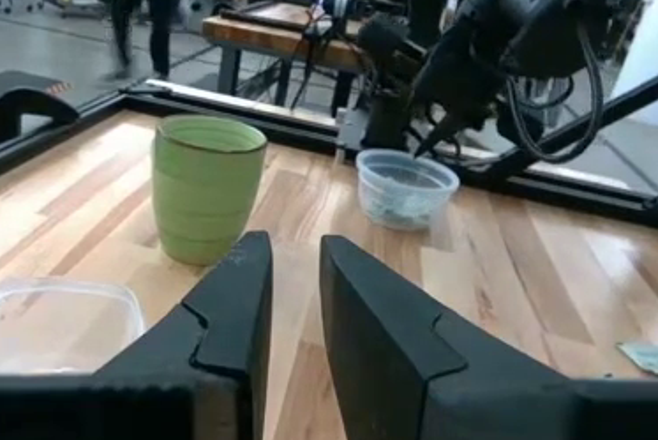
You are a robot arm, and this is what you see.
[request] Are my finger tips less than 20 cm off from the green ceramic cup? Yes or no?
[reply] no
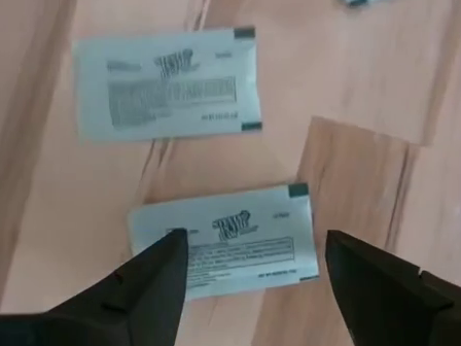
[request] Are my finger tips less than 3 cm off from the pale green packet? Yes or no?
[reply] yes
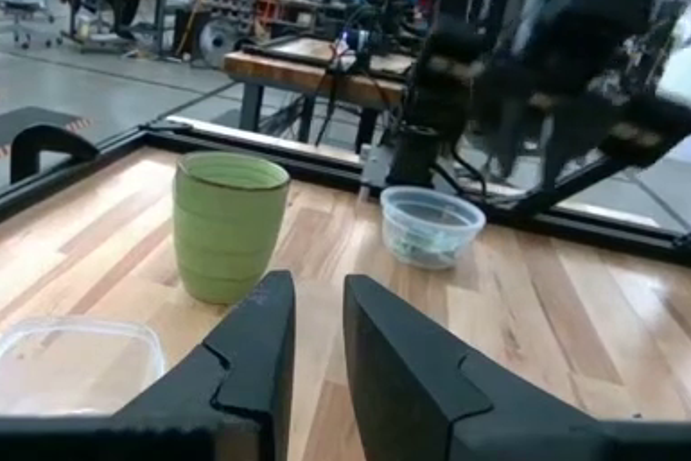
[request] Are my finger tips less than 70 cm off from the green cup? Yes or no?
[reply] yes
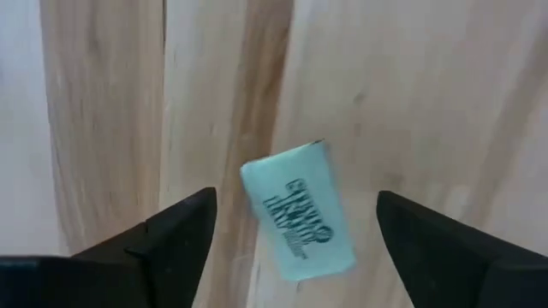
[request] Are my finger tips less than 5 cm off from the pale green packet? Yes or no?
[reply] yes
